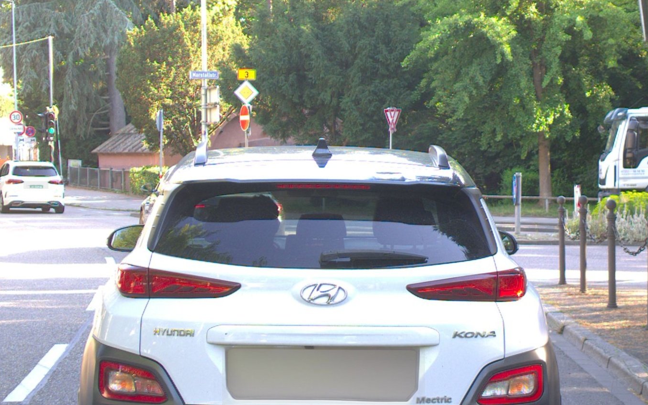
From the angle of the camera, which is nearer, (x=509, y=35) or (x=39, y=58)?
(x=509, y=35)

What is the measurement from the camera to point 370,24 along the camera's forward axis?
166ft

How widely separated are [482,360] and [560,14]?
4522 centimetres

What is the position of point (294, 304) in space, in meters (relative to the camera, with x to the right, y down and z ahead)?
(-0.10, 0.34, 5.50)

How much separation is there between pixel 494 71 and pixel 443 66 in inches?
243

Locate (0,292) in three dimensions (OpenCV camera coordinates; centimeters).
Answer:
(-350, 97, 1783)

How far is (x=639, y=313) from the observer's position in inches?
603

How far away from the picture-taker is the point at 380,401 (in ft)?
18.1

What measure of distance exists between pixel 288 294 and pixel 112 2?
6920 centimetres

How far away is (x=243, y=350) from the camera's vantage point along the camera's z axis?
551cm

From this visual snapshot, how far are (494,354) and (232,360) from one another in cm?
89

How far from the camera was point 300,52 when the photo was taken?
2034 inches

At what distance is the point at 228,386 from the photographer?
550 centimetres

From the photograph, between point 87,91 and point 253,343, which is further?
point 87,91

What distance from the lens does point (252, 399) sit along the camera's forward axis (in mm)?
5400

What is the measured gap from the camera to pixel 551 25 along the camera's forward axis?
49379mm

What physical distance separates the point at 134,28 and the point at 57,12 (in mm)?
5433

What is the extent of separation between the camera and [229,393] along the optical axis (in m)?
5.52

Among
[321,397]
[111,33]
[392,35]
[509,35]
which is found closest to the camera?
[321,397]

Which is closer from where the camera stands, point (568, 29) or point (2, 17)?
point (568, 29)

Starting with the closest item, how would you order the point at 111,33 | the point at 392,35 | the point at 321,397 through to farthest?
1. the point at 321,397
2. the point at 392,35
3. the point at 111,33

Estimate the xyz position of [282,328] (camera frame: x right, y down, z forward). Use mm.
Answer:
(-139, 416, 5469)

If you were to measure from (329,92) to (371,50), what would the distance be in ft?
6.72
